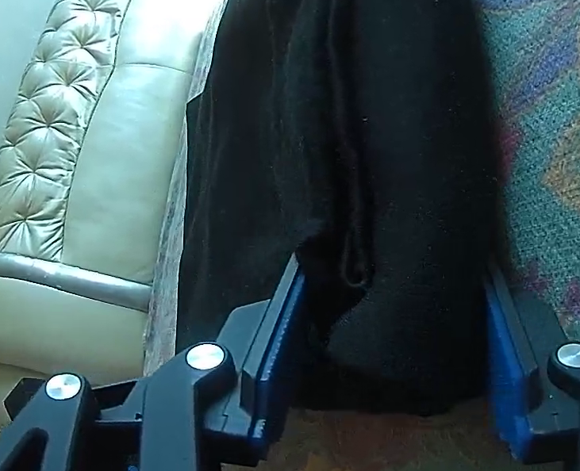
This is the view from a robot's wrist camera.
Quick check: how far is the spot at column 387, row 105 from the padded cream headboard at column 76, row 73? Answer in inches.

~59.4 in

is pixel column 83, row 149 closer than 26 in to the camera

no

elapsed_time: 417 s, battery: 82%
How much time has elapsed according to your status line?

417 seconds

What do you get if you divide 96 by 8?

You get 12

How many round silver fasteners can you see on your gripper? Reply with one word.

Three

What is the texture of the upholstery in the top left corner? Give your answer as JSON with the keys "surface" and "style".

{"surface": "padded", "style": "button-tufted"}

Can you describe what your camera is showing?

A dark piece of folded fabric lies between the gripper's fingers on a multicoloured textile surface, with pale tufted upholstery off to the left.

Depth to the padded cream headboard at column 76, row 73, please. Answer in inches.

~54.1 in

